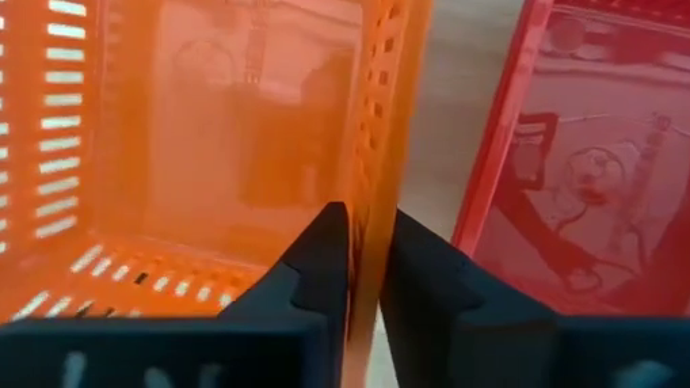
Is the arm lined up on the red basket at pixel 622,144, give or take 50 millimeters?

no

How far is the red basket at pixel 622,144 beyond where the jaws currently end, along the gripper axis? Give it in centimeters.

7.9 centimeters

